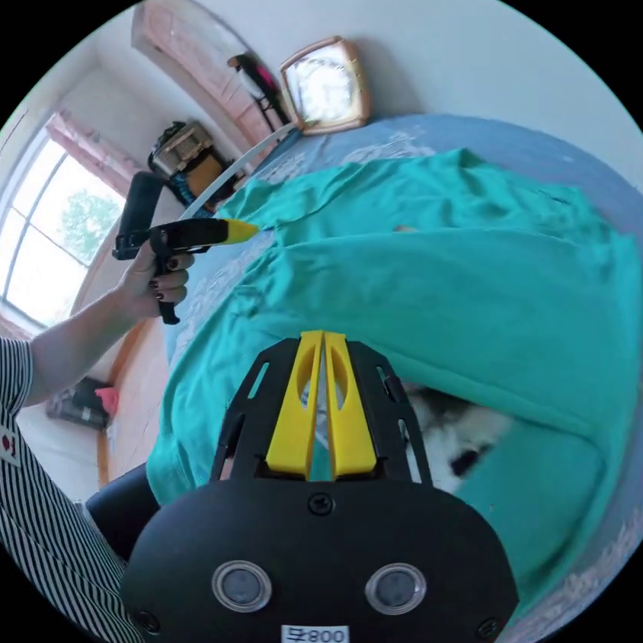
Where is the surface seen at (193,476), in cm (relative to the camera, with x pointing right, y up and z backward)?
(-24.4, -28.5, -29.2)

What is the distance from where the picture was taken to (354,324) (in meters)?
0.288

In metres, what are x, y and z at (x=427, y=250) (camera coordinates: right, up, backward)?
(0.151, 0.105, -0.281)

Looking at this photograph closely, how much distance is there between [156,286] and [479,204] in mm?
490

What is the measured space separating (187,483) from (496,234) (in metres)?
0.669

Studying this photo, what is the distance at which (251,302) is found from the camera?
421mm

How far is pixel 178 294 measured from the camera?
0.244m

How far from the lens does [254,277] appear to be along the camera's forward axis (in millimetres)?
456

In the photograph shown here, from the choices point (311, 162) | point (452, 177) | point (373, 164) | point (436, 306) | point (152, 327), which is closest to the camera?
point (436, 306)

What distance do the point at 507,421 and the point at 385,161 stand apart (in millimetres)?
568

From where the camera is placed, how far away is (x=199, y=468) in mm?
288

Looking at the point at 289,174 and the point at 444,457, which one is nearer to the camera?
the point at 444,457

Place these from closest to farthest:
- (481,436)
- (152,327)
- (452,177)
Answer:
(481,436) < (452,177) < (152,327)

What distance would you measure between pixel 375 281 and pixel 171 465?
0.516 meters

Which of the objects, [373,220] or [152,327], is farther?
[152,327]

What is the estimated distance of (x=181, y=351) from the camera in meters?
0.482

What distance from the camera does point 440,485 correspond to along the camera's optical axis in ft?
0.478

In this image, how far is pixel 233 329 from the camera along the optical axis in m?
0.413

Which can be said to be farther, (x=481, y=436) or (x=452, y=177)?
(x=452, y=177)

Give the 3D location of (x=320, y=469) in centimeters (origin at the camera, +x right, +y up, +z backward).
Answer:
(-0.1, -16.8, -20.8)

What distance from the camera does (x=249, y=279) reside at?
46.2 centimetres

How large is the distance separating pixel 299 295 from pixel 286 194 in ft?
1.347

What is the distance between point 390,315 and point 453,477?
0.201m
